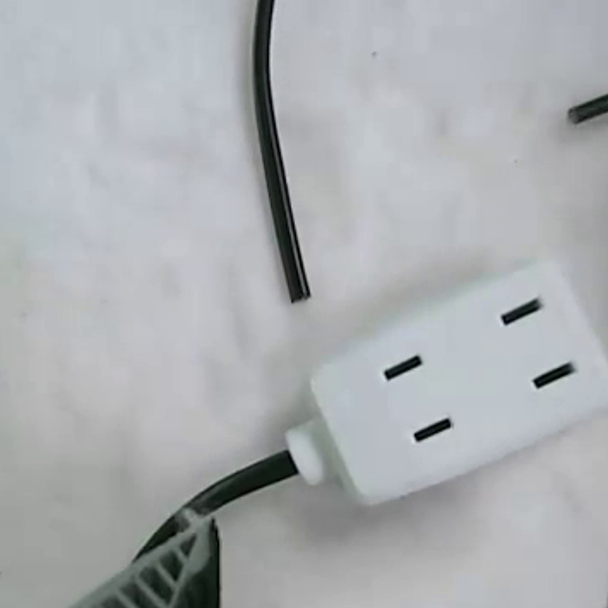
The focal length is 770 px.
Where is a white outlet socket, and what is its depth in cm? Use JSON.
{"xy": [466, 381], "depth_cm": 13.1}
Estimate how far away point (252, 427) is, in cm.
15.4
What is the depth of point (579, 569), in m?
0.142
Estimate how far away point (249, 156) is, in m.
0.157
